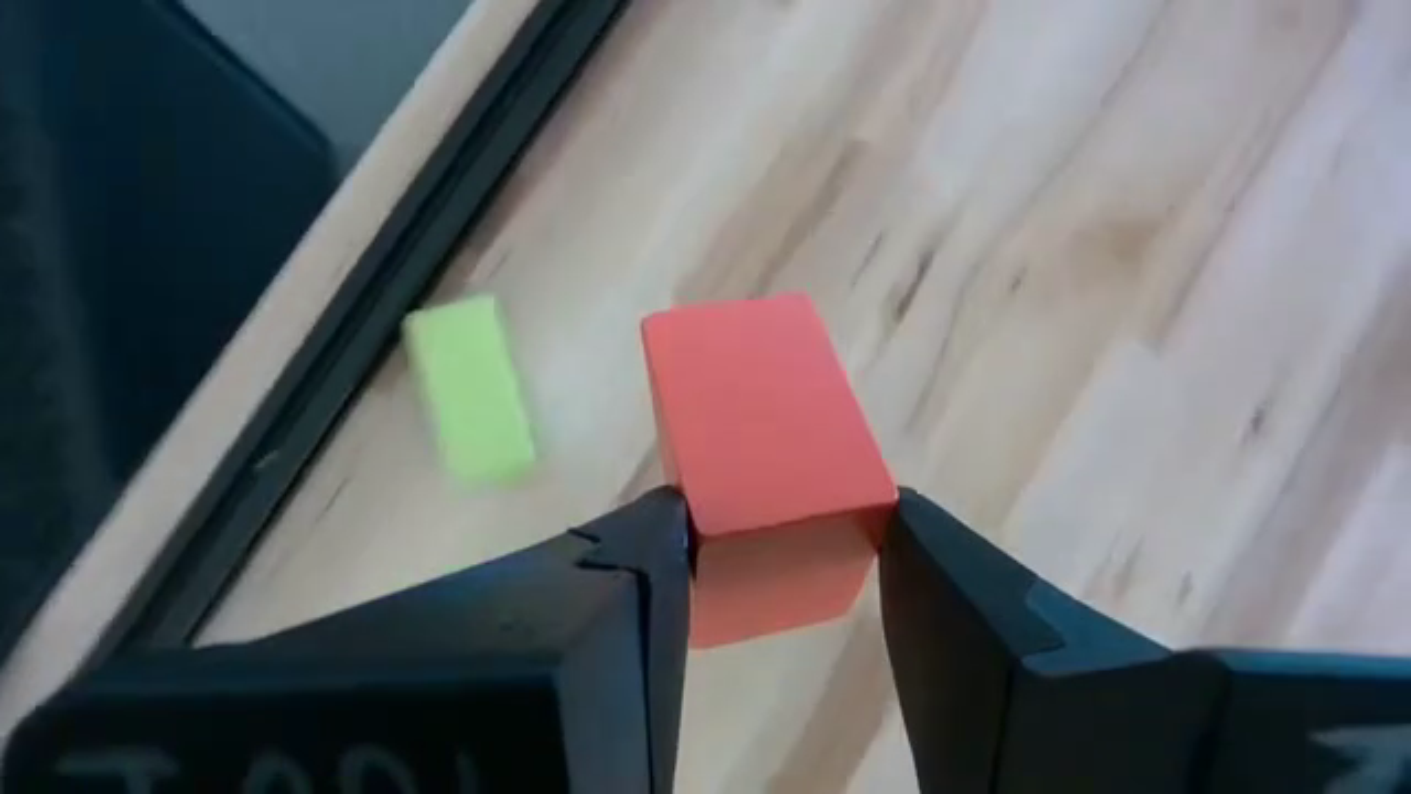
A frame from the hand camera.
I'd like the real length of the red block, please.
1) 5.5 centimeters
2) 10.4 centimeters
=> 1)
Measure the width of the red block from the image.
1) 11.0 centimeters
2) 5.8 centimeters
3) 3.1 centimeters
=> 3)
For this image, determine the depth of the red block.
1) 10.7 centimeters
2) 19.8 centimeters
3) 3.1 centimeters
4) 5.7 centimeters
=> 1)
